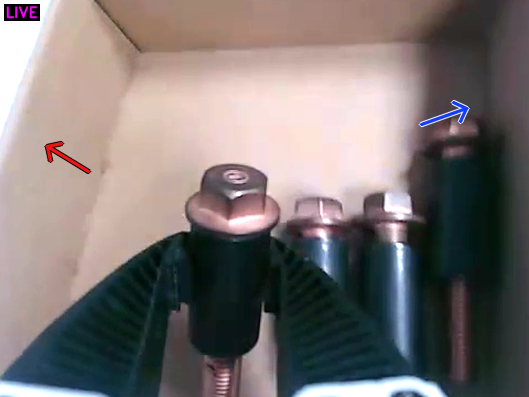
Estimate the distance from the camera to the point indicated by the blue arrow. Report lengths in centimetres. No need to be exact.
17

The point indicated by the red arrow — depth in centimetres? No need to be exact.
17

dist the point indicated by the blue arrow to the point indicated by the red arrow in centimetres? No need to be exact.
15

